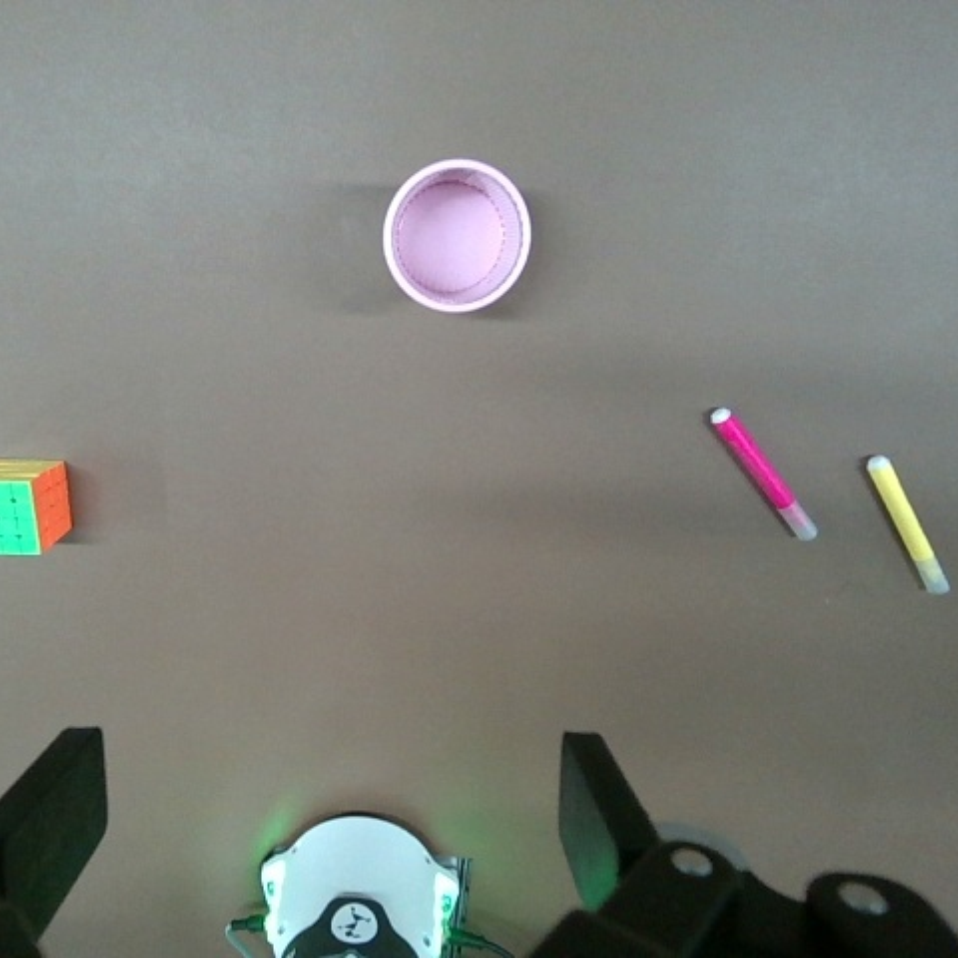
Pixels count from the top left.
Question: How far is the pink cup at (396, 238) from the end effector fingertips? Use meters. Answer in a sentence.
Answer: The distance from the fingertips to the pink cup at (396, 238) is 0.415 m.

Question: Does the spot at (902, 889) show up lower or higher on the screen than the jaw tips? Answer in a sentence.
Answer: In the frame, the spot at (902, 889) appears lower than the jaw tips.

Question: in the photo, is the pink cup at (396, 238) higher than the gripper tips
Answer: Yes.

